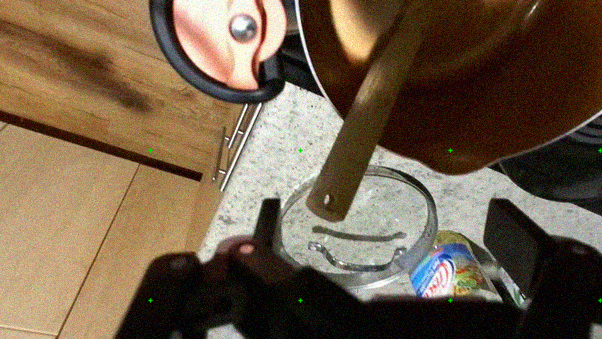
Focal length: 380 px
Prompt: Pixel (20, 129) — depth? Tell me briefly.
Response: Pixel (20, 129) has a depth from the camera of 1.272 m.

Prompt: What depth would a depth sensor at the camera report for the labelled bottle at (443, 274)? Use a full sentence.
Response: The photo places the labelled bottle at (443, 274) at a depth of 0.512 m.

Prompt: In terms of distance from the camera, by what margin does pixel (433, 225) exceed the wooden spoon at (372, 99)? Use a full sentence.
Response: The depth gap between the wooden spoon at (372, 99) and the farther pixel (433, 225) is 0.304 m.

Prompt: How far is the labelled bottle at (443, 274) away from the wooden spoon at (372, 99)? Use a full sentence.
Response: Measured in 3D, the distance from the labelled bottle at (443, 274) to the wooden spoon at (372, 99) is 0.373 m.

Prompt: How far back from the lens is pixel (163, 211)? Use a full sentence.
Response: From the viewpoint of this photo, pixel (163, 211) is 1.240 m away.

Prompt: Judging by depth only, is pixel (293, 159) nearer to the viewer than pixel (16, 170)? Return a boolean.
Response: True

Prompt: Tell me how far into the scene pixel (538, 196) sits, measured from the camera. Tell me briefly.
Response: Pixel (538, 196) lies at roughly 0.441 m from the camera.

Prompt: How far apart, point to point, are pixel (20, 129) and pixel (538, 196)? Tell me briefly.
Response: Between pixel (20, 129) and pixel (538, 196), the distance is 1.466 m.

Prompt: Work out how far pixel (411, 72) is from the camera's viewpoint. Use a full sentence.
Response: From the viewpoint of this photo, pixel (411, 72) is 0.352 m away.

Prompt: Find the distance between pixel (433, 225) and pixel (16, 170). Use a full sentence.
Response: The segment joining pixel (433, 225) and pixel (16, 170) has a length of 1.191 m.

